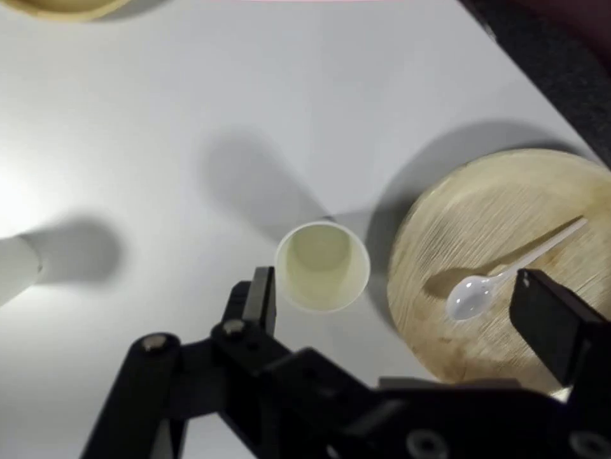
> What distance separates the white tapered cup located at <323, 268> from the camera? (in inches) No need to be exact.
17 in
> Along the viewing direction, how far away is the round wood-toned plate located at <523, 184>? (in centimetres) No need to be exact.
41 cm
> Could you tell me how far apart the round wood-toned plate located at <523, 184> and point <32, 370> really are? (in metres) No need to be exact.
0.54 m
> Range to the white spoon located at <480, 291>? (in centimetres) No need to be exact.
43 cm
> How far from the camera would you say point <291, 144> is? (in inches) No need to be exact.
16 in
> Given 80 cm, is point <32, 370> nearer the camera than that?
yes
